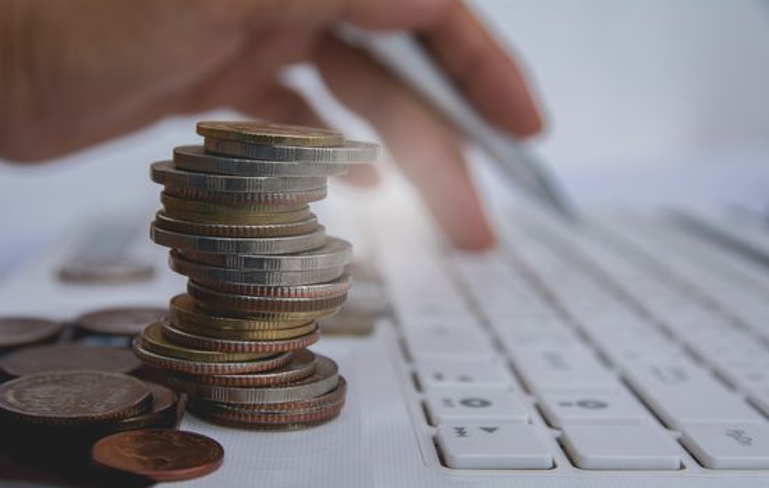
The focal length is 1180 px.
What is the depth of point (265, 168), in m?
0.152
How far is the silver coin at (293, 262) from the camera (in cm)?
15.5
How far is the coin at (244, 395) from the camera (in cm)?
15.5
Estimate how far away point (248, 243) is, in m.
0.153
